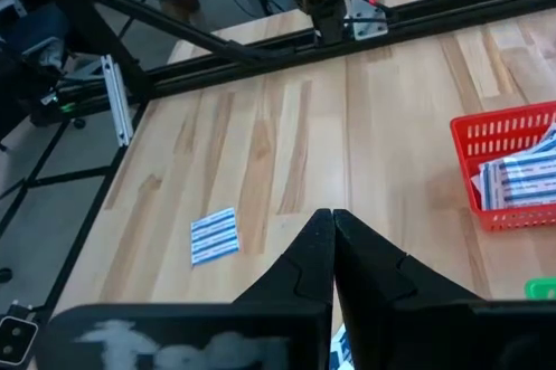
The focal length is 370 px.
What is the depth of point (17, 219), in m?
2.040
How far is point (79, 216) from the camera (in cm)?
187.3
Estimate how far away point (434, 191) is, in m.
0.389
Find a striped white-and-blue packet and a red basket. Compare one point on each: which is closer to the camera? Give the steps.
Striped white-and-blue packet: pixel (215, 240), depth ≈ 43.8 cm
Red basket: pixel (491, 134), depth ≈ 37.2 cm
Comparison: 37.2 < 43.8
Answer: red basket
